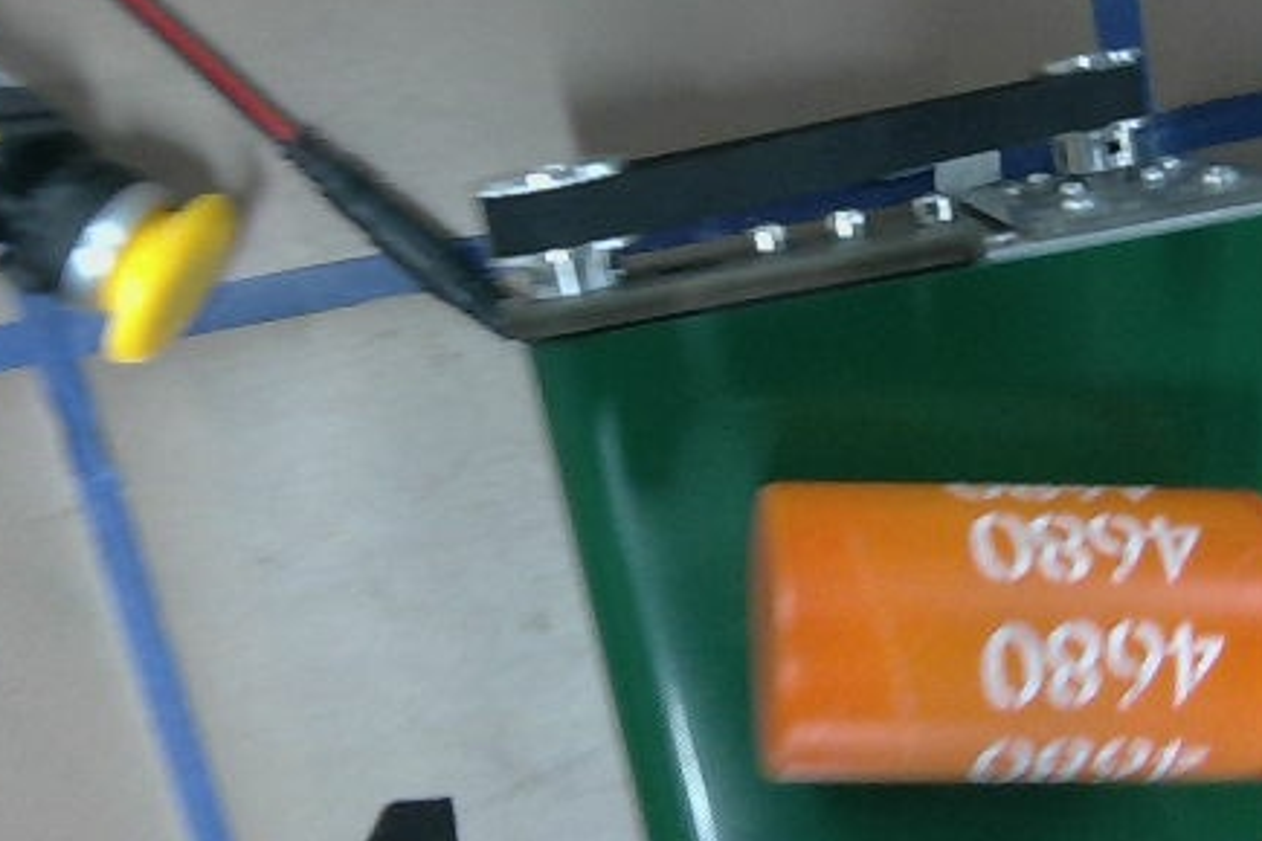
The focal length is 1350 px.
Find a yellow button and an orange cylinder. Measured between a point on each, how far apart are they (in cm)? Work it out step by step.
Yellow button: at (175, 259), depth ≈ 25.8 cm
Orange cylinder: at (950, 630), depth ≈ 20.1 cm
Difference in the image plane ≈ 15.2 cm
Depth difference = 25.8 - 20.1 = 5.7 cm
Distance = √(difference in the image plane² + depth difference²) = √(15.2² + 5.7²) = 16.2 cm
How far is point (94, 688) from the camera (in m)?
0.307
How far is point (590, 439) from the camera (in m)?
0.225
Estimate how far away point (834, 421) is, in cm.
22.6
